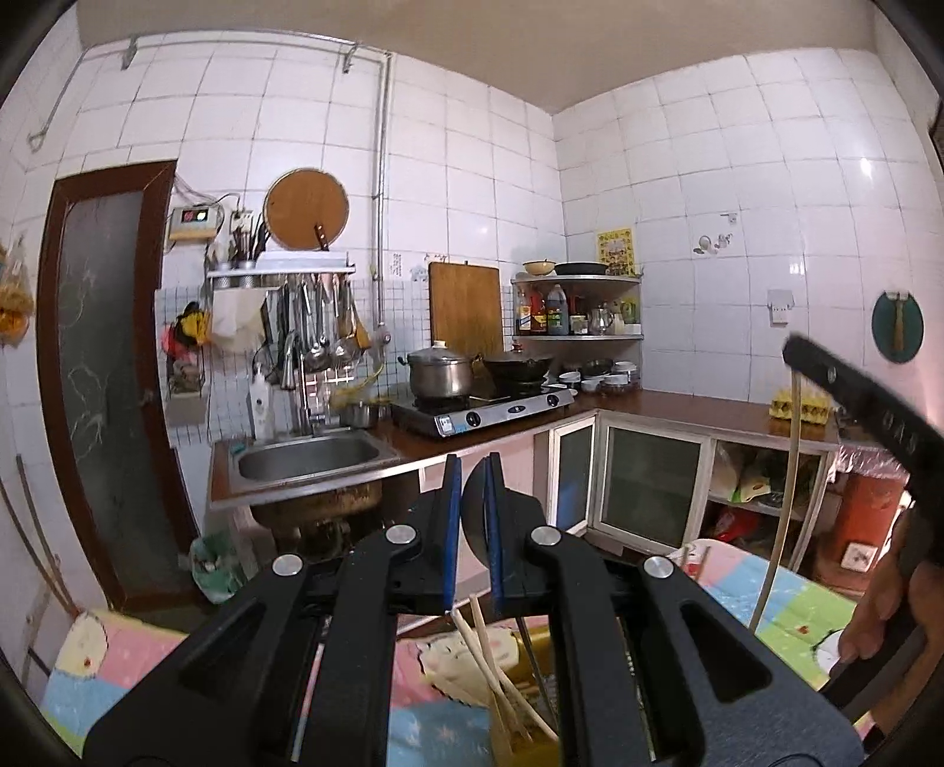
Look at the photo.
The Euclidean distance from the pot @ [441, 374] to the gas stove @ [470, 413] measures 0.18 meters.
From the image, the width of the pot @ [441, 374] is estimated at 0.24 meters.
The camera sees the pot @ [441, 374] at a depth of 1.30 meters.
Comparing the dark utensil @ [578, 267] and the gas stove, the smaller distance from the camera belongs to the gas stove.
